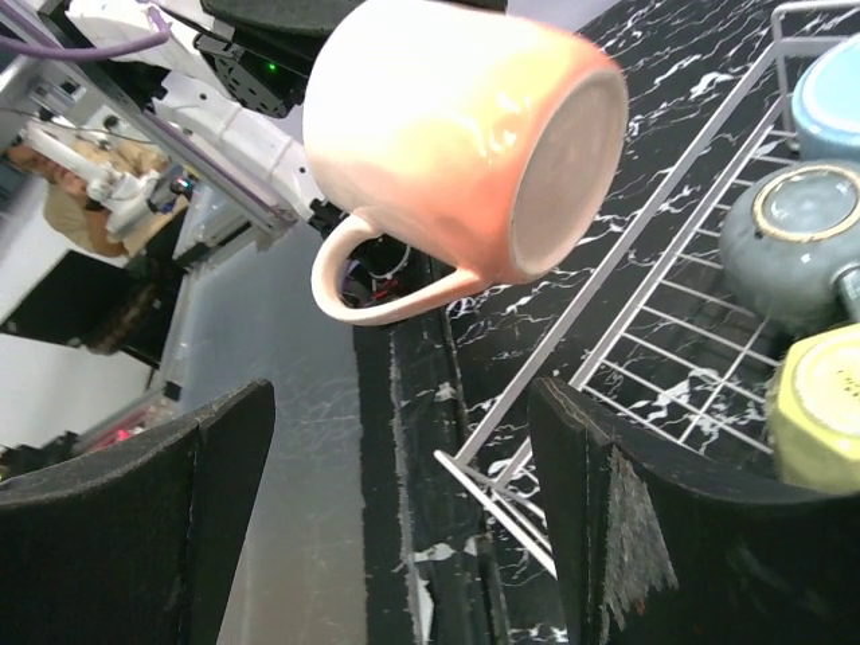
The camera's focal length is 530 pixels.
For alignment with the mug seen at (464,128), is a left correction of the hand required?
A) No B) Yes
A
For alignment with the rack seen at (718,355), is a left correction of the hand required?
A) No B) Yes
A
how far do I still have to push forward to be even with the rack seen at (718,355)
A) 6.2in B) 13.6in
A
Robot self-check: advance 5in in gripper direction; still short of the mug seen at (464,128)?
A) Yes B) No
B
